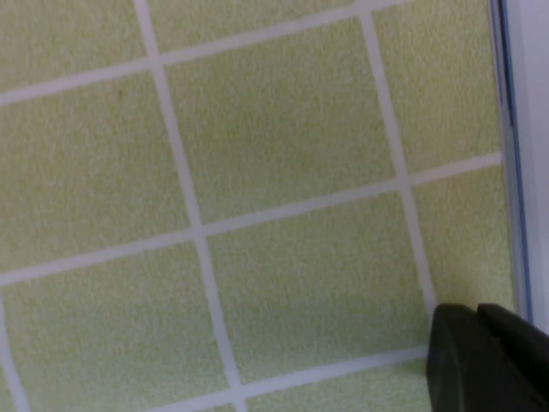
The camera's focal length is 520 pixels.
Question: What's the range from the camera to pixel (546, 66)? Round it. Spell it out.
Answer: thirteen centimetres

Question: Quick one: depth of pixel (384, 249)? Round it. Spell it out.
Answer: thirteen centimetres

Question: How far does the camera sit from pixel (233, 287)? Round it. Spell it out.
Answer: thirteen centimetres

